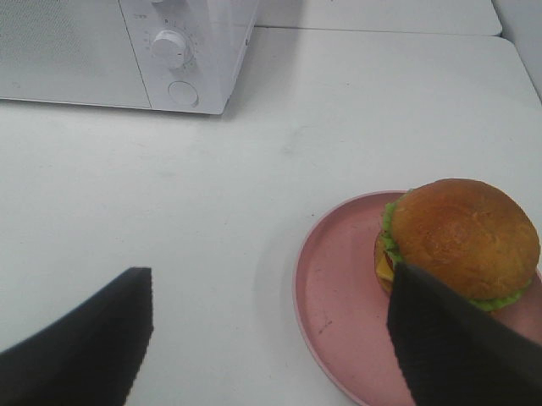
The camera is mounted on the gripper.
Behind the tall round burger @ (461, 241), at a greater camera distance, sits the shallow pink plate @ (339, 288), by 7.9 centimeters.
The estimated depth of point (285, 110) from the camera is 55.9 centimeters.
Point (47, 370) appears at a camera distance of 6.9 centimeters.
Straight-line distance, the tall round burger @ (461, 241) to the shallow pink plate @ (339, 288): 12.2 centimeters.
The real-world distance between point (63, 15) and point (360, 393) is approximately 46.7 centimeters.
